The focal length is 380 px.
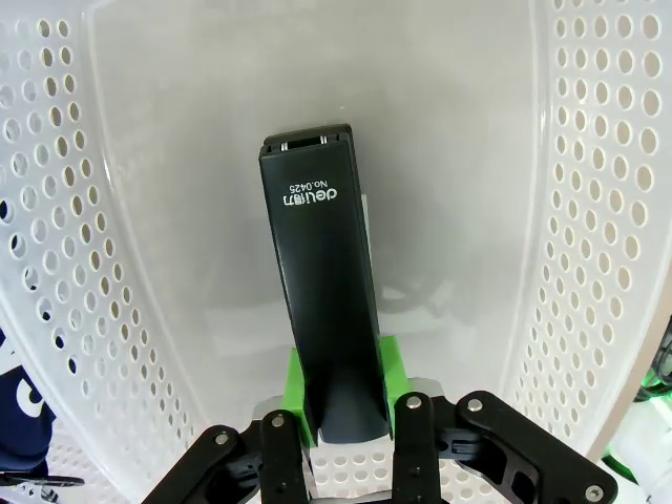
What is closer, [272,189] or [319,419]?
[272,189]

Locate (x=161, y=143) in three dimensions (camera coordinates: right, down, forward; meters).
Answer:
(-0.070, -0.046, 0.136)

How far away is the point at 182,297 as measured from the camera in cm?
16.9

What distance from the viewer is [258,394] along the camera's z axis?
7.84 inches

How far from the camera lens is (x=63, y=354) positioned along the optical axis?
11.0 centimetres

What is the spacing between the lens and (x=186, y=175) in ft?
0.470

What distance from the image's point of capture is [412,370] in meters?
0.195

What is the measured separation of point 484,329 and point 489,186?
0.076 m

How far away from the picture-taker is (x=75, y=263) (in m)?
0.121

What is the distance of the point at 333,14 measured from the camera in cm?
11.8

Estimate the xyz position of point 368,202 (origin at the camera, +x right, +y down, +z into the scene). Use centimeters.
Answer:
(1.2, -2.3, 15.2)

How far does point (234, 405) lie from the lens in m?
0.203

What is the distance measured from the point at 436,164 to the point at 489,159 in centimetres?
2.4

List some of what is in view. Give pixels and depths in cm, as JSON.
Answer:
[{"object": "stapler", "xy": [320, 316], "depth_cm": 11.9}, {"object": "basket", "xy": [588, 209], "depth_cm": 12.2}]

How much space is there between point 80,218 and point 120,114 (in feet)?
0.147

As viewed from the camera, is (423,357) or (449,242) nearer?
(449,242)

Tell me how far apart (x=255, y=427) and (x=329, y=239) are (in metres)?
0.061

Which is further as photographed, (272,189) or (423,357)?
(423,357)
